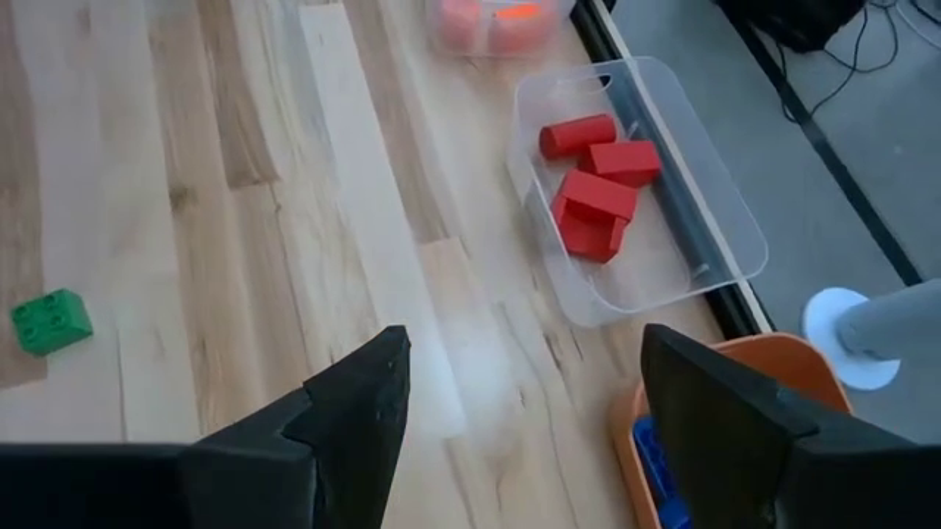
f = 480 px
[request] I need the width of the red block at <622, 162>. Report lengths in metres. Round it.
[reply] about 0.03 m
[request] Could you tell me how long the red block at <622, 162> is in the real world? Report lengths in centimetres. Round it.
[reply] about 7 cm
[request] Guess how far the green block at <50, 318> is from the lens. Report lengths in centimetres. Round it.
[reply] about 31 cm
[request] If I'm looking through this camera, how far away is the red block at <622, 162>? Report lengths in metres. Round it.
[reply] about 0.40 m
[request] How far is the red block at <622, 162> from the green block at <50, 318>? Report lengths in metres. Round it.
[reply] about 0.43 m
